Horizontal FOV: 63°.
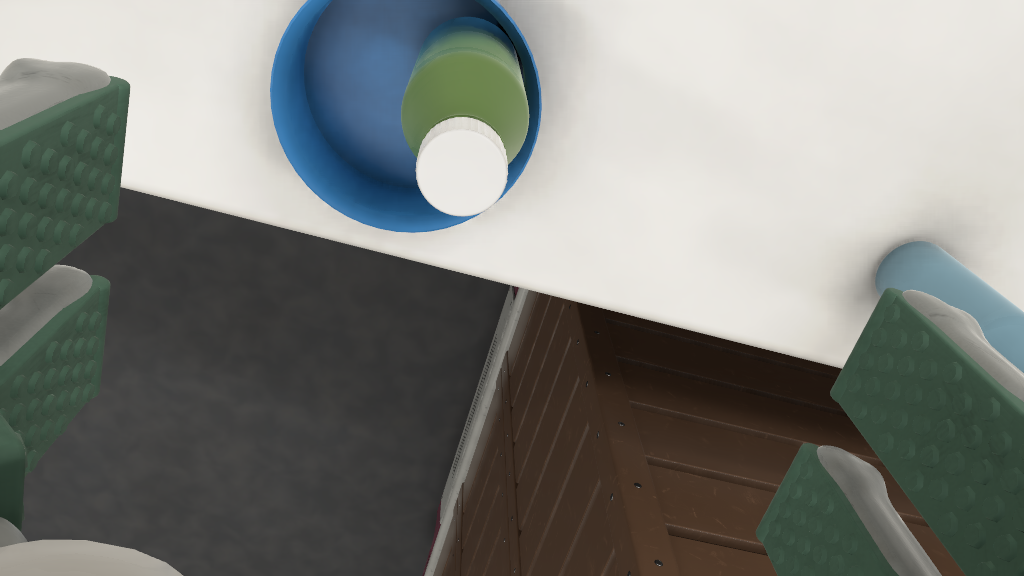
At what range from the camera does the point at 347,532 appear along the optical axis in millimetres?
1564

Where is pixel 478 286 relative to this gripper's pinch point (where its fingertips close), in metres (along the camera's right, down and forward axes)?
(-0.051, -0.010, 1.224)

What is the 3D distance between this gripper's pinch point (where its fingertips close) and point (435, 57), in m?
0.224

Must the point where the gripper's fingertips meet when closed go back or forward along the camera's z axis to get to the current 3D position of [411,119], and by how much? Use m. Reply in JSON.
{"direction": "forward", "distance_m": 0.188}

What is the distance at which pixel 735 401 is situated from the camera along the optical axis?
2.545 ft

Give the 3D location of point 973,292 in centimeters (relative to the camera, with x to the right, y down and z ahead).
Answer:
(23.5, 0.2, 42.3)

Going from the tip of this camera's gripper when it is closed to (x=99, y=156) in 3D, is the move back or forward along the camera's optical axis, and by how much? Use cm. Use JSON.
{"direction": "back", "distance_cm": 2.4}

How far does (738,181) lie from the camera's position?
0.468 m

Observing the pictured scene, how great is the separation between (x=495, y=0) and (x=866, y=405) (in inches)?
13.04

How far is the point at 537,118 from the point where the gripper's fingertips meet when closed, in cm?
27.8

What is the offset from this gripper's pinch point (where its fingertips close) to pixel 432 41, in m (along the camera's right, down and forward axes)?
(-0.032, -0.120, 0.249)

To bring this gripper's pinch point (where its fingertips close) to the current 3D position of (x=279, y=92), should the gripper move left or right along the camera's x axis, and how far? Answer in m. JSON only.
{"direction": "left", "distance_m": 0.104}

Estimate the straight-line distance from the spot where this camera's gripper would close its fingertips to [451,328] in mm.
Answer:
1261

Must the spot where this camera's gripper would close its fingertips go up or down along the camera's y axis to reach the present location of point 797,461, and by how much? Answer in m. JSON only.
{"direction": "down", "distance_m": 0.021}

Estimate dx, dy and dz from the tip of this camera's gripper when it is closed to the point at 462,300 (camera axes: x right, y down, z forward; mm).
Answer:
(-78, 13, 1234)

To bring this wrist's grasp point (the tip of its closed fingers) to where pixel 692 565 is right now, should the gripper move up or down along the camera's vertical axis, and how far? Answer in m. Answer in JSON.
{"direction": "down", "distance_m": 0.175}

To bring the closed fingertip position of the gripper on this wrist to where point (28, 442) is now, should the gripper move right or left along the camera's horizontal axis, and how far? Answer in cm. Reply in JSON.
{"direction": "left", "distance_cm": 5.9}

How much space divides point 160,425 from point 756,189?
1.266 meters

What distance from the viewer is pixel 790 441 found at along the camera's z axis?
29.29 inches

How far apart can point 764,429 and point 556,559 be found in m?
0.218
